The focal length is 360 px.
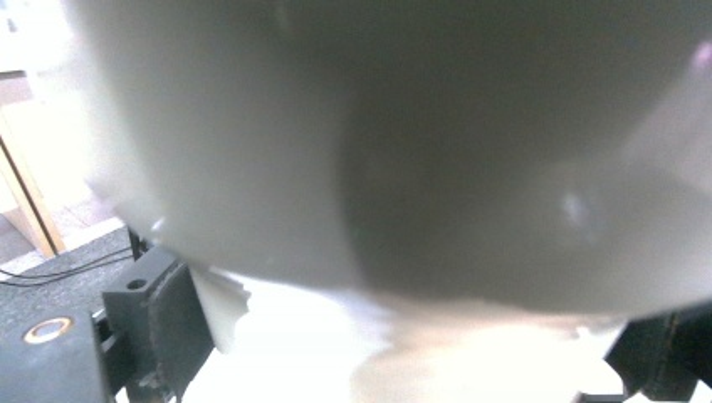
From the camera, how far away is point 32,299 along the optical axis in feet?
3.719

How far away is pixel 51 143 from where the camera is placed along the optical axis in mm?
1206

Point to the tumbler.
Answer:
(402, 141)

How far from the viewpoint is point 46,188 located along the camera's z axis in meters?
1.254

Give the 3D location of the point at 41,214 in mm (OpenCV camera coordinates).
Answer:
(-1103, 47, 1270)

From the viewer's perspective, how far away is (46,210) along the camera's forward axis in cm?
127.9

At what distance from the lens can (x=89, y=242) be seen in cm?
138.5

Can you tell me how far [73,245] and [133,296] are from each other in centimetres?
169.4

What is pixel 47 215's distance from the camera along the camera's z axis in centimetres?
128.8

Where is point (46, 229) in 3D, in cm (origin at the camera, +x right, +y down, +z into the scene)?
(-111.3, 10.3, 130.1)

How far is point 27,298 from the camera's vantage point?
113.6 cm

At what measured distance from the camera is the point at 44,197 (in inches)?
49.74
